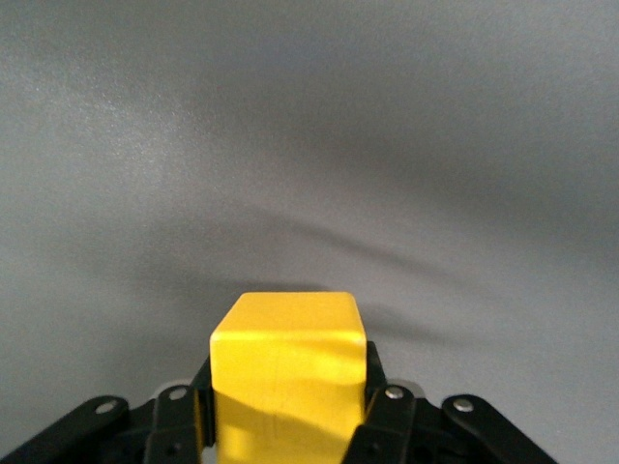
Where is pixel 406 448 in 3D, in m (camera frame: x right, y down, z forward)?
(0.022, 0.050, 0.086)

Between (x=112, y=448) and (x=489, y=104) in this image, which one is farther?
(x=489, y=104)

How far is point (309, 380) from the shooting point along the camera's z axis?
115mm

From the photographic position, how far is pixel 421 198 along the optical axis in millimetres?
195

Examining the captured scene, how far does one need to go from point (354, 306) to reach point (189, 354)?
0.108 m

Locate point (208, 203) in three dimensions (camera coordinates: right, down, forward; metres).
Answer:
(-0.054, -0.016, 0.196)

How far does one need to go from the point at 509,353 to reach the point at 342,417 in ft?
0.414

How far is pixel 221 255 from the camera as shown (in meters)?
0.197

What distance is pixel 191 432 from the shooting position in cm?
9.3

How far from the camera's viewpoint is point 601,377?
19.9cm

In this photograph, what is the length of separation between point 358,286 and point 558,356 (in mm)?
114

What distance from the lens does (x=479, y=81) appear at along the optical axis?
0.192 metres

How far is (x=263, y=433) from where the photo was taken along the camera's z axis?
0.117m

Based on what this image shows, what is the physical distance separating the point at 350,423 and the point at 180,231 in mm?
129

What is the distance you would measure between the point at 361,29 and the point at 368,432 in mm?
184

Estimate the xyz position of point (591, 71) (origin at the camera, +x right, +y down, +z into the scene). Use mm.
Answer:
(144, -84, 191)

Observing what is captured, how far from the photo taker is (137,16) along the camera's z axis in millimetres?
192

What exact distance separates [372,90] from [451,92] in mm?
41

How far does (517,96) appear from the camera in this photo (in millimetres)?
192

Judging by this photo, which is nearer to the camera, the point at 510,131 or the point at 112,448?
the point at 112,448

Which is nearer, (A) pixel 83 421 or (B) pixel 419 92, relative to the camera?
(A) pixel 83 421
